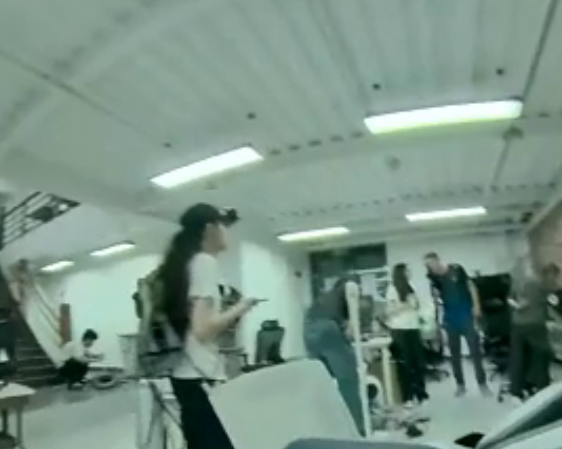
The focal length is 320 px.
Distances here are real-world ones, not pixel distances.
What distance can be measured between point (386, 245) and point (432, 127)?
208.0 cm

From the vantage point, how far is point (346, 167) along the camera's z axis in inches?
158.03

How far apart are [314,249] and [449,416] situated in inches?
127.97

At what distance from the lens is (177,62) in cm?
255.7

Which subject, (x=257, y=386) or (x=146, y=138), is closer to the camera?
(x=257, y=386)

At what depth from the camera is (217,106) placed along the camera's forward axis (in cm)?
310.0

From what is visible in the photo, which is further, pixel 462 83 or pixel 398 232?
pixel 398 232

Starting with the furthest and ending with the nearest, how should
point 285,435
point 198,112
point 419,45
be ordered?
point 198,112 → point 419,45 → point 285,435

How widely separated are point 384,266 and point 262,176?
2142mm

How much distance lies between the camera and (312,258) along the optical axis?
509.6 cm

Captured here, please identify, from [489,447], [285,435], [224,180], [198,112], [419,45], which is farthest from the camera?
[224,180]

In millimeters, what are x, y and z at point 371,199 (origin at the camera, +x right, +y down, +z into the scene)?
(1360, -424, 4881)

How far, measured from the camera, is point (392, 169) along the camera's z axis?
399.5cm

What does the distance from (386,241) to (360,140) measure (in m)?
1.81

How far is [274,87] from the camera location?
2.83 metres

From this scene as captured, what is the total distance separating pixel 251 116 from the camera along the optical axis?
324.6 centimetres

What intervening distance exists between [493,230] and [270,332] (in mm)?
3790

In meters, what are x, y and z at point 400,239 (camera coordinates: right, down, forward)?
(1.766, 0.178, 4.583)

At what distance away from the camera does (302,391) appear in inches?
34.80

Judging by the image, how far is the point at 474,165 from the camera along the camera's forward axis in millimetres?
3626

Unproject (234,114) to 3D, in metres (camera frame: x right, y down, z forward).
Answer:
(-0.463, -1.033, 3.215)

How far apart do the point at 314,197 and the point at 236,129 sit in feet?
6.07

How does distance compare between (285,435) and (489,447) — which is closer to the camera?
(489,447)
